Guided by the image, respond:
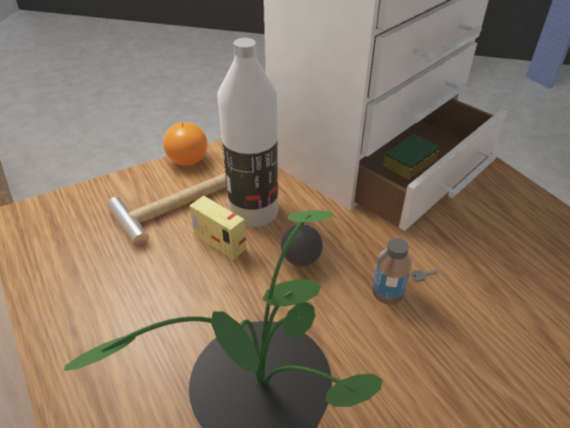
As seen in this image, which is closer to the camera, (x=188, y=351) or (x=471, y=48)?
(x=188, y=351)

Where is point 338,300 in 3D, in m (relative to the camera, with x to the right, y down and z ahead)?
(0.080, 0.130, 0.768)

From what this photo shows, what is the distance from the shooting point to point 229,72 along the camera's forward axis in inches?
28.75

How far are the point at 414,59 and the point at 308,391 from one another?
53.9 cm

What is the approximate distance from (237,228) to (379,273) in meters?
0.229

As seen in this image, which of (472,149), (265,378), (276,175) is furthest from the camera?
(472,149)

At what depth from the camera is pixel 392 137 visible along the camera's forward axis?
873mm

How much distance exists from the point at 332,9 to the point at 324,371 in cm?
49.4

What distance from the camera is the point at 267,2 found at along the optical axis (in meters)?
0.807

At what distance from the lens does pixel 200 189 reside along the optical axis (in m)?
0.924

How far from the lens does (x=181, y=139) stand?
958 mm

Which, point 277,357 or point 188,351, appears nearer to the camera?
point 277,357

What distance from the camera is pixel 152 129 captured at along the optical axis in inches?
104.66

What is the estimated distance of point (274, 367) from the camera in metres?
0.539

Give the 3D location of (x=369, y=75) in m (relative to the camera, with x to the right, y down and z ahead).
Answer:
(0.124, -0.203, 0.743)

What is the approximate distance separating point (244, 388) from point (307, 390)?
0.064m

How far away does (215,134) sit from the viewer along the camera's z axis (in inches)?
103.47
